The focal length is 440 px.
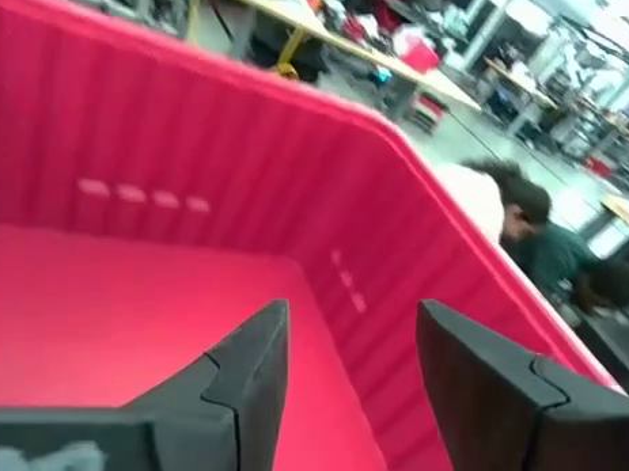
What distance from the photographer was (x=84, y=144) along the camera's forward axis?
1.097ft

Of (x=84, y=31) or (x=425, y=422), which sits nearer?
(x=84, y=31)

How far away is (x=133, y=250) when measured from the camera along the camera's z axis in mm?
412

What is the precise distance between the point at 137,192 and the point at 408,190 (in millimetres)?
238

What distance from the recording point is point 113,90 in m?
0.317

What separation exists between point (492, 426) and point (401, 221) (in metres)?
0.332

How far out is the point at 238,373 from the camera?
0.067 meters

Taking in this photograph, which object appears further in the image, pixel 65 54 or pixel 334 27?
pixel 334 27

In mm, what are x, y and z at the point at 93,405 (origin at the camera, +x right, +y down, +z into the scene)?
(-154, 118, 300)

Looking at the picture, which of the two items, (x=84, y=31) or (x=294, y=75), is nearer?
(x=84, y=31)

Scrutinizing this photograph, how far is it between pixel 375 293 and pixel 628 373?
140.8 cm

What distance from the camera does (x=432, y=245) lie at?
0.368 metres

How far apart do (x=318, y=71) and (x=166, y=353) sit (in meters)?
2.619

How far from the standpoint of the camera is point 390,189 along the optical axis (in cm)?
40.9

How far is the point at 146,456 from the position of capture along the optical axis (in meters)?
0.035

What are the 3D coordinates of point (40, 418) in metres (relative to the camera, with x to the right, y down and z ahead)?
(-0.022, 0.015, 0.034)

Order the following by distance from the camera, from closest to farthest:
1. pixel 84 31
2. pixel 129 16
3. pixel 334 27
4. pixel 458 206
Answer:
pixel 84 31 → pixel 458 206 → pixel 129 16 → pixel 334 27

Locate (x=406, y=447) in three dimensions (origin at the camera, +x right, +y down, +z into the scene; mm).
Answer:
(77, 177, 364)

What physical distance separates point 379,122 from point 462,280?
17.2 centimetres

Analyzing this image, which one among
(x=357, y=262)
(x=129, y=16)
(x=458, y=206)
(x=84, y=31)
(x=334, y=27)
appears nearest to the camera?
(x=84, y=31)

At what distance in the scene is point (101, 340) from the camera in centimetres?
33.6

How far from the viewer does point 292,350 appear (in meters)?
0.422

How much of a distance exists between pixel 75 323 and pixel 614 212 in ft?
8.021
